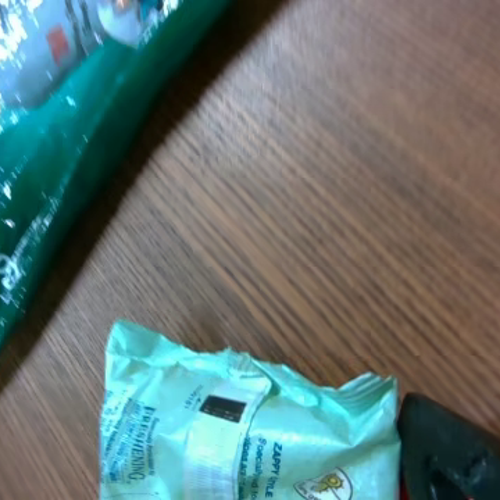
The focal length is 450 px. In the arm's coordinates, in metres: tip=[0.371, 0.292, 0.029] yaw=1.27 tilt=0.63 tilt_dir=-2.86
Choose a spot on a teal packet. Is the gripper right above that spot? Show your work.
Teal packet: pixel (225, 429)
Where the gripper would land: (197, 407)
Error right in the image ≈ 0.007 m
Error up in the image ≈ -0.003 m
Image right, in the arm's axes = (cos(yaw), sin(yaw)) = (cos(1.27), sin(1.27)) = (0.296, 0.955)
Image up, in the arm's axes = (-sin(yaw), cos(yaw)) = (-0.955, 0.296)
Move = error right × image right + error up × image up = 0.007 × (0.296, 0.955) + (-0.003) × (-0.955, 0.296) = (0.005, 0.006) m
New position = tip + move = (0.371, 0.292) + (0.005, 0.006) = (0.376, 0.298) m
Distance to move = √(0.005² + 0.006²) = 0.008 m
Lined up (within 0.02 m)? 0.008 < 0.02, so yes
